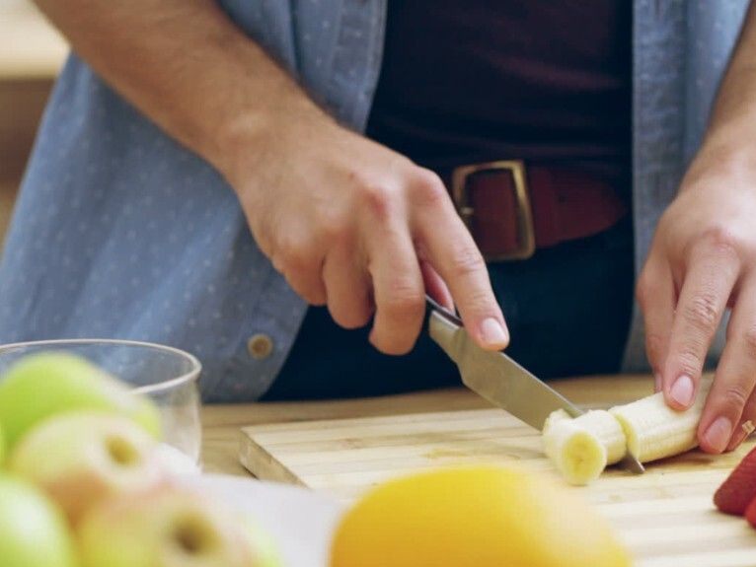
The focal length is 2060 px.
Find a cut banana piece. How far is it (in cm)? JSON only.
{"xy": [660, 425], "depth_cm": 107.4}
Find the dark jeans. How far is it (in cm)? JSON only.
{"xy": [536, 315], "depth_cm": 127.7}
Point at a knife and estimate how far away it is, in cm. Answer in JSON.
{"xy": [497, 375], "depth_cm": 111.8}
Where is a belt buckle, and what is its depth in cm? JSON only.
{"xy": [520, 198], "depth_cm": 122.0}
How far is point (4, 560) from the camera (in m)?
0.67
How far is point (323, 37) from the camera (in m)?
1.20
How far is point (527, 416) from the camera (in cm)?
112.6
